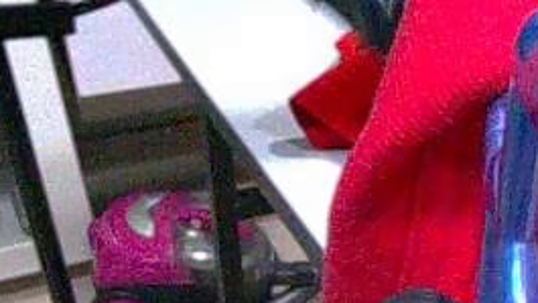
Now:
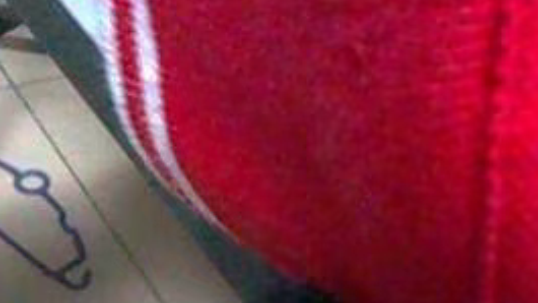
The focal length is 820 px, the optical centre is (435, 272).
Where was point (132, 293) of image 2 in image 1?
out of view
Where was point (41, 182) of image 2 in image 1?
out of view
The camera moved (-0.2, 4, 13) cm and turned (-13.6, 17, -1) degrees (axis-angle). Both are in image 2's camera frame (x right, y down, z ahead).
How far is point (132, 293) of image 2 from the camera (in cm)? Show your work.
Match in image 1: out of view, so can't triangulate
Depth ≈ 89.9 cm
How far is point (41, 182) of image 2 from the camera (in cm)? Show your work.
Match in image 1: out of view, so can't triangulate
Depth ≈ 94.1 cm
